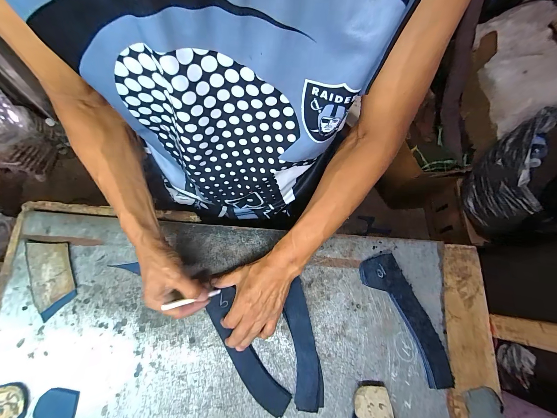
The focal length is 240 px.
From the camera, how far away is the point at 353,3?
0.154 m

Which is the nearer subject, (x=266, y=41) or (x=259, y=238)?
(x=266, y=41)

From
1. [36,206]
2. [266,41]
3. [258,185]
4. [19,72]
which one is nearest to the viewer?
[266,41]

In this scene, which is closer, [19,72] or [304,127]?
[304,127]

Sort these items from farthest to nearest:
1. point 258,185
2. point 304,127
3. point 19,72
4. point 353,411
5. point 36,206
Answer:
point 19,72 > point 36,206 > point 353,411 > point 258,185 > point 304,127

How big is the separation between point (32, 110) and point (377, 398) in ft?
6.204

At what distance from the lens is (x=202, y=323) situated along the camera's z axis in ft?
1.339

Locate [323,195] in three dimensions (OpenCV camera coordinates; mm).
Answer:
(63, -19, 332)

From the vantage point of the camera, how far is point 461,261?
45.6 cm

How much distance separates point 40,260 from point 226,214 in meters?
0.320

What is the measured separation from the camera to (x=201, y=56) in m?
0.189

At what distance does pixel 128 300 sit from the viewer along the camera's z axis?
1.340 ft

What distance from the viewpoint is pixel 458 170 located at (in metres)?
1.163

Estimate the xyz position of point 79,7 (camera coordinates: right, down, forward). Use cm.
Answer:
(-13.1, -13.2, 15.6)

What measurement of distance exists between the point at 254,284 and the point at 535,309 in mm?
1177

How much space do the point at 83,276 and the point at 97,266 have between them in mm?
27

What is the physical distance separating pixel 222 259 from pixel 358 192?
0.874 feet

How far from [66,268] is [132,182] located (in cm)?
20.9

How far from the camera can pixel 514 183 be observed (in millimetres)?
919

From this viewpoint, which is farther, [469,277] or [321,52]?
[469,277]

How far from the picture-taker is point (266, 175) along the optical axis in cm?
31.7

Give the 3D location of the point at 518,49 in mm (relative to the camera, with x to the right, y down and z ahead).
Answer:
(1194, -793, 1179)

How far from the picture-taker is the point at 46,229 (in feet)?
1.375
